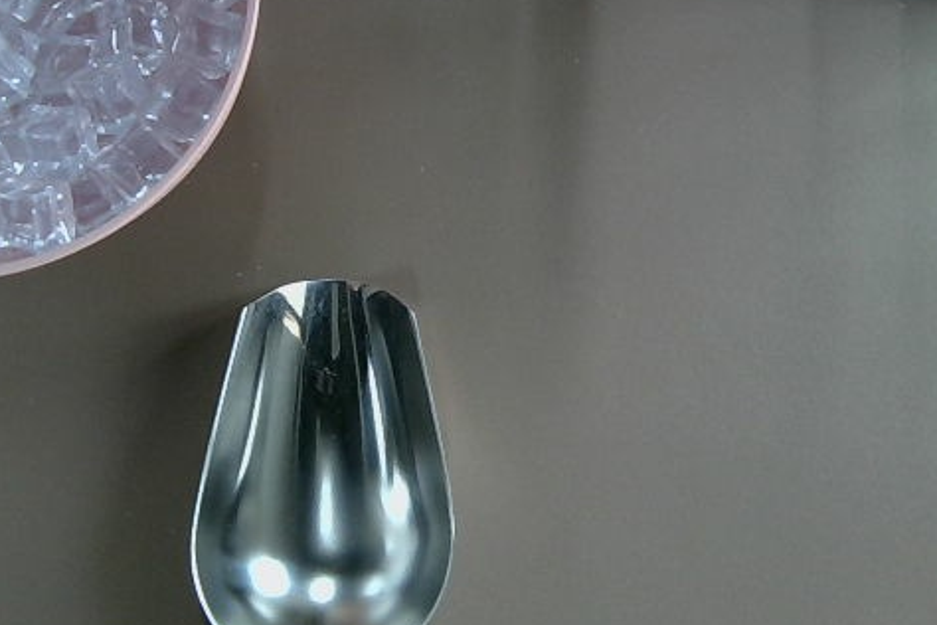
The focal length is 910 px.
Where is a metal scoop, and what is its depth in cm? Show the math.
Position in the image: (323, 519)
Edge pixels: (202, 480), (445, 480)
Apparent size = 445 − 202 = 243 px
Real size ≈ 9.2 cm
Depth = focal length × real size / apparent size = 910 × 9.2 / 243 = 34.5 cm
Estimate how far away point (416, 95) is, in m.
0.395
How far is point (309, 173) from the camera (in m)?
0.390
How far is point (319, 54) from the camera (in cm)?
39.5
